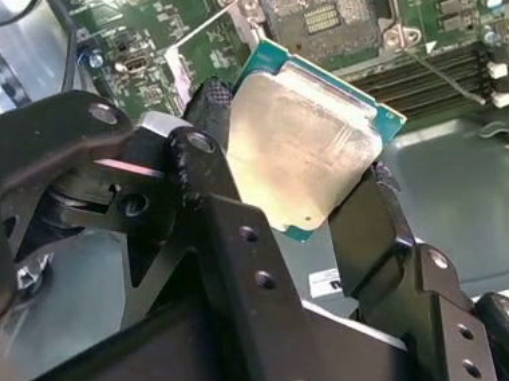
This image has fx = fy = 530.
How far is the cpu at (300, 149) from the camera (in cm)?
14.9
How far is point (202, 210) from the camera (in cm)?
8.9
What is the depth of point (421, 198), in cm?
29.7
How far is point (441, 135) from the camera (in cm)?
33.8
